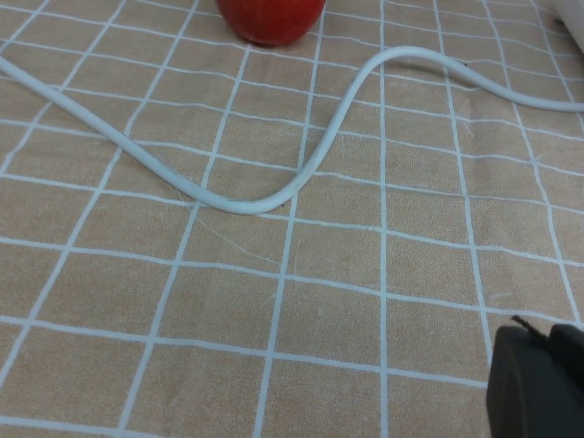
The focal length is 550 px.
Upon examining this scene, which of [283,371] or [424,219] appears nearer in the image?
[283,371]

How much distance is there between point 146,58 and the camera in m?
0.345

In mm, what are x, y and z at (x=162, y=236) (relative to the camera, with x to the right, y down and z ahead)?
(-57, 8, 249)

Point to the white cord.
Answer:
[224, 201]

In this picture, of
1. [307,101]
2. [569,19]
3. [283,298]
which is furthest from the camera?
[569,19]

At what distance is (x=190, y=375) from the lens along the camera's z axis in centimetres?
20.5

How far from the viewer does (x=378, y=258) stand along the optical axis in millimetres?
261

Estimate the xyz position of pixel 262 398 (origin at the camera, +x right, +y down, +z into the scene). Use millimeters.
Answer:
(-11, 66, 203)

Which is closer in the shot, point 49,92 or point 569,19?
point 49,92

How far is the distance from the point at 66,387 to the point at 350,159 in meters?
0.185

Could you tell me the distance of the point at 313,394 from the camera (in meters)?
0.208

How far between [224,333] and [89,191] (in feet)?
0.319

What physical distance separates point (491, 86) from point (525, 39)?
0.121 m

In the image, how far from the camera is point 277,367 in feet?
0.699

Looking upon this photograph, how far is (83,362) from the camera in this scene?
0.203 meters

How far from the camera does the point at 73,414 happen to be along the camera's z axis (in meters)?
0.189

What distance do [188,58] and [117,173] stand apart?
4.57 inches

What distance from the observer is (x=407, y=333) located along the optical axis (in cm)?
23.4
